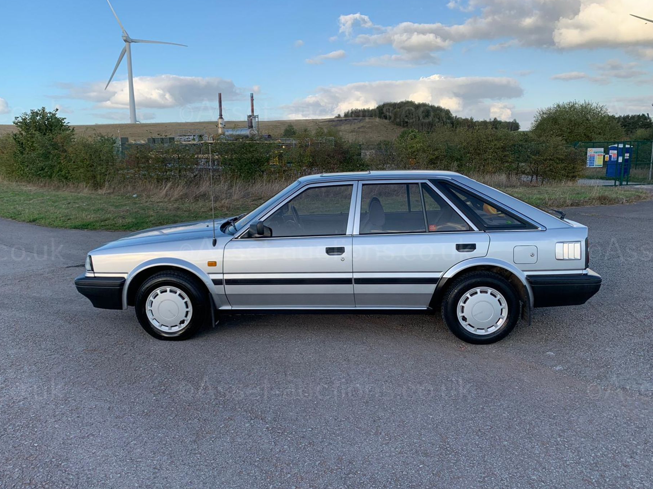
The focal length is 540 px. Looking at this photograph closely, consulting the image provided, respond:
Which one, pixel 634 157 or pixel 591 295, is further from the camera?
pixel 634 157

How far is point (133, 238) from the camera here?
544cm

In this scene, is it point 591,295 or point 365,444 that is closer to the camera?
point 365,444

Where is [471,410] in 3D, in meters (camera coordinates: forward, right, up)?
(3.65, 0.99, -1.14)

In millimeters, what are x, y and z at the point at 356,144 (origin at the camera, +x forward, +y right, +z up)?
(18359, 1012, 3407)

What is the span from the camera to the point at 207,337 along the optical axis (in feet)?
17.1

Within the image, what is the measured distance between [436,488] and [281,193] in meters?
3.09

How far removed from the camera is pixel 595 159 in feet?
72.5

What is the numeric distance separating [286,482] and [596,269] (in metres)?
6.38

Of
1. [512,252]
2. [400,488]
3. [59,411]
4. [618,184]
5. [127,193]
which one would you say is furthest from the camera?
[618,184]

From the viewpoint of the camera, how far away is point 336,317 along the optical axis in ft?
19.1

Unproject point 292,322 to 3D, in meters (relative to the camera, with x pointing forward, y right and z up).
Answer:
(5.64, -0.36, -0.82)

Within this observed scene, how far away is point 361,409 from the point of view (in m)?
3.69

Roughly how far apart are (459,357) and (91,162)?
721 inches

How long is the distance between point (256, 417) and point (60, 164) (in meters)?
20.4

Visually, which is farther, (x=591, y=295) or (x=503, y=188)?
(x=503, y=188)

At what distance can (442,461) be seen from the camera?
3066mm

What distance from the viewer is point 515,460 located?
3057 mm

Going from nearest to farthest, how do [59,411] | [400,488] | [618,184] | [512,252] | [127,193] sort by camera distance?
[400,488] → [59,411] → [512,252] → [127,193] → [618,184]

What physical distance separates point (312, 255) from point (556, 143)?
59.0ft

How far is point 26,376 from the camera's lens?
4.32 metres

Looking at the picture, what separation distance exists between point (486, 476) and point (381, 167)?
16.2 metres

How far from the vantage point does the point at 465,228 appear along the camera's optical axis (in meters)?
4.87
